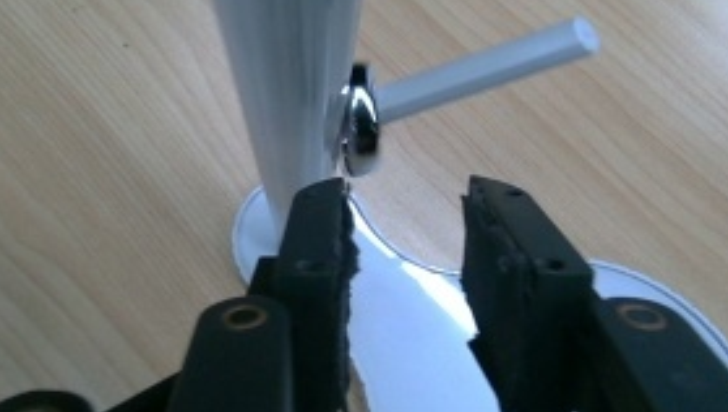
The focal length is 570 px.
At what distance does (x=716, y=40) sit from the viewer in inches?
11.63

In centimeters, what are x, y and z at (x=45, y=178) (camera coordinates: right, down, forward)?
(-14.2, -1.2, 24.9)

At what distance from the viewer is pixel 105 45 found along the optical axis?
0.878 ft

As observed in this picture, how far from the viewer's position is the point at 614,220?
0.874ft

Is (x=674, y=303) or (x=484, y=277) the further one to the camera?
(x=674, y=303)

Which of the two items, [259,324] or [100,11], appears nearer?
[259,324]

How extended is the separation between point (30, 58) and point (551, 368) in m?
0.276

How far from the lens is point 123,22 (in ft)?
0.890

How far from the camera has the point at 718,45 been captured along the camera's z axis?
0.295 m

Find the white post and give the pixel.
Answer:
[288,24]

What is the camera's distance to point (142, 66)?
0.266 metres

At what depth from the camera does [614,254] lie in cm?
26.2

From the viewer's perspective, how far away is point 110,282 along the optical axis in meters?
0.241

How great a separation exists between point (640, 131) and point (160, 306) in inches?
9.44

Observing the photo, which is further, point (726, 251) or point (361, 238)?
point (726, 251)

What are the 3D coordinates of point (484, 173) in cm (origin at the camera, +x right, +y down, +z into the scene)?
(5.7, -1.5, 26.7)

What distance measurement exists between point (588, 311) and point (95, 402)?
0.218 metres

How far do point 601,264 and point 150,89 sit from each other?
0.220 m
